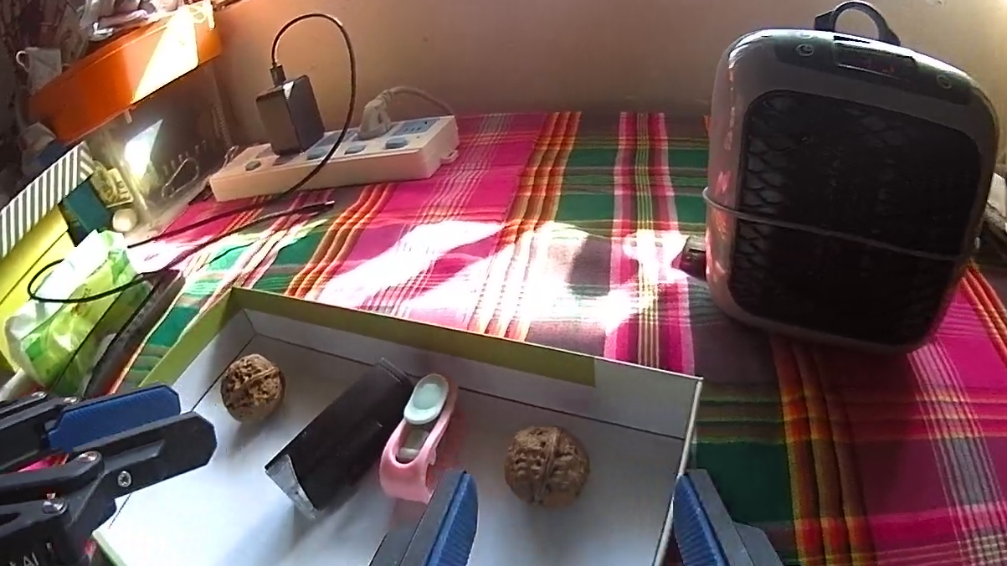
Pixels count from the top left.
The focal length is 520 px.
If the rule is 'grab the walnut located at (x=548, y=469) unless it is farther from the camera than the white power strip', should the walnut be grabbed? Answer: Yes
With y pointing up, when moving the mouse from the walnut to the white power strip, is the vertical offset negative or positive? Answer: Positive
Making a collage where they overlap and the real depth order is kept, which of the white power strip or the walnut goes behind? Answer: The white power strip
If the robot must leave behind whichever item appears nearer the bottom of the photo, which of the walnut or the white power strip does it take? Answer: The white power strip
